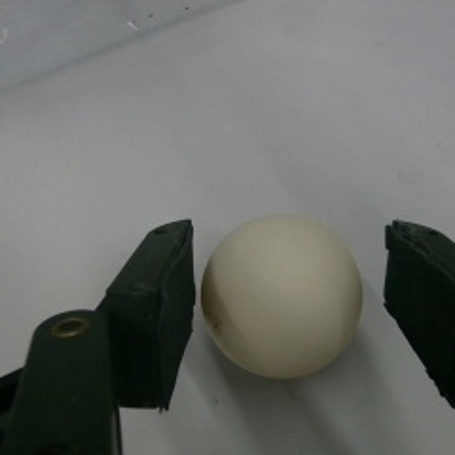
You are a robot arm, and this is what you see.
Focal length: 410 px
the cream-coloured ball near (281, 281) width (real) ... 3 cm
